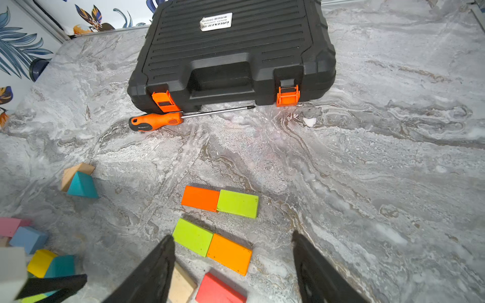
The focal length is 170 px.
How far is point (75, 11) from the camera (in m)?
0.581
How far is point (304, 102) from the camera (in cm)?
32.0
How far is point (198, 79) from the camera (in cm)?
32.2
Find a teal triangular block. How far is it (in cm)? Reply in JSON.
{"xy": [82, 186], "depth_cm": 31.2}
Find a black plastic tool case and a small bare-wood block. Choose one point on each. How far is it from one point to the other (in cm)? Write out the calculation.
Black plastic tool case: pixel (231, 52), depth ≈ 29.6 cm
Small bare-wood block: pixel (75, 170), depth ≈ 32.6 cm
Difference in the image plane ≈ 35.8 cm
Depth difference = 32.6 - 29.6 = 3.0 cm
Straight-line distance = √(difference in the image plane² + depth difference²) = √(35.8² + 3.0²) = 35.9 cm
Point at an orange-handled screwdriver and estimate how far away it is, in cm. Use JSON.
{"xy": [158, 122], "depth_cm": 33.8}
